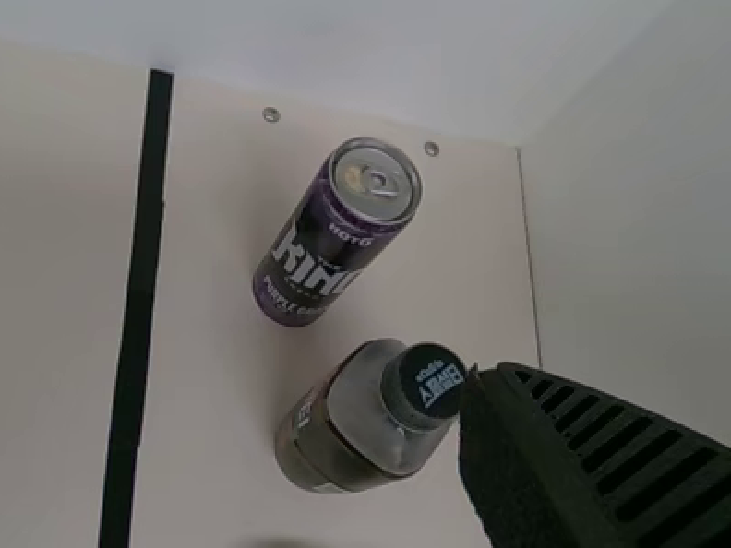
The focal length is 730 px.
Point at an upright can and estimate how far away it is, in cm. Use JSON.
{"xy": [335, 237], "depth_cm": 40.1}
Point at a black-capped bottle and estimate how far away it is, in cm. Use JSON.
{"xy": [360, 427], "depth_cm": 36.9}
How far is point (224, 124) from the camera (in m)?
0.56
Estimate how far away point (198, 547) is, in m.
0.45
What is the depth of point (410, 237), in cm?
57.5
